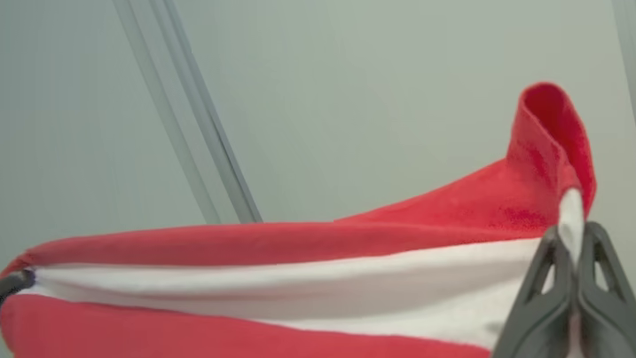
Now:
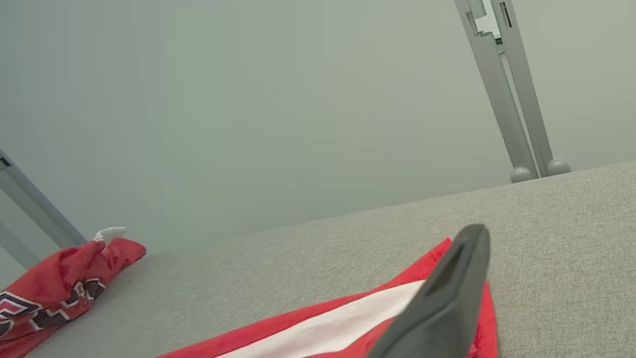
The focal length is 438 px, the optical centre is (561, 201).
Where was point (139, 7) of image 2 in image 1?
[403, 171]
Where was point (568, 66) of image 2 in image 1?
out of view
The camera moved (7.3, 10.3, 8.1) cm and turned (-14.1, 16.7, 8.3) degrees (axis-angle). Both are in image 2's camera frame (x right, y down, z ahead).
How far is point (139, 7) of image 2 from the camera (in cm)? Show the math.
In image 1: (403, 171)
Lens distortion: too large to triangulate
Depth ≈ 64.2 cm
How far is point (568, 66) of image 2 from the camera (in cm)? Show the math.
In image 1: out of view, so can't triangulate
Depth ≈ 68.0 cm
